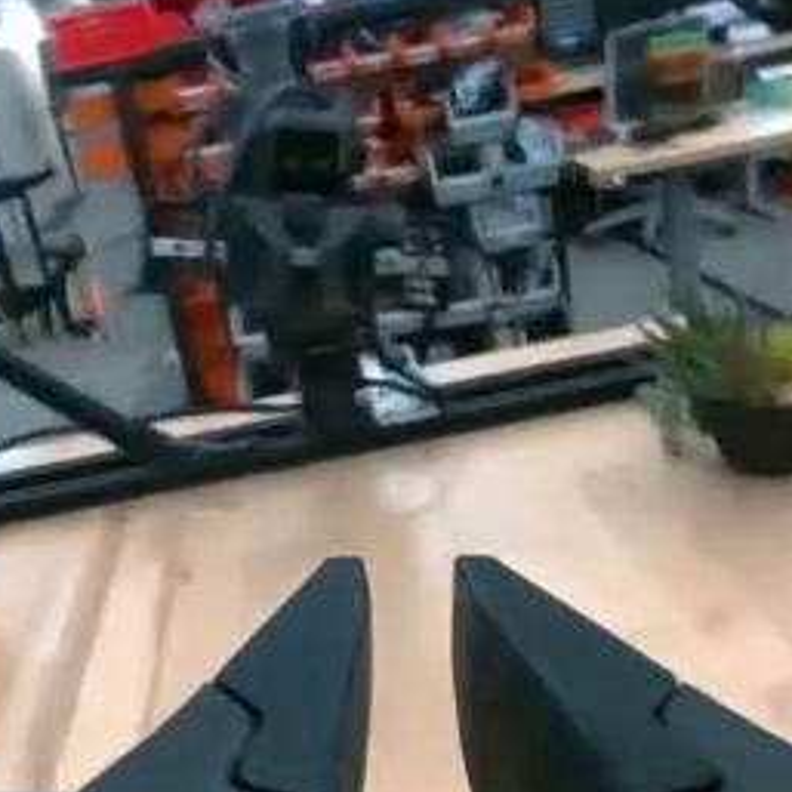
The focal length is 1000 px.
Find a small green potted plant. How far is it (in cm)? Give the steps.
Location: (756, 374)
Endpoints: (727, 459), (762, 319)
Span in the image = sqrt((762 - 727)^2 + (459 - 319)^2) = 144 px
Actual span: about 9.1 cm
Depth = focal length * actual span / span in the image = 1000 * 9.1 / 144 = 63.2 cm
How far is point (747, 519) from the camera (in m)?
0.601
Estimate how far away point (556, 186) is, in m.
2.298
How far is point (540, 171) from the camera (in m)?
2.231
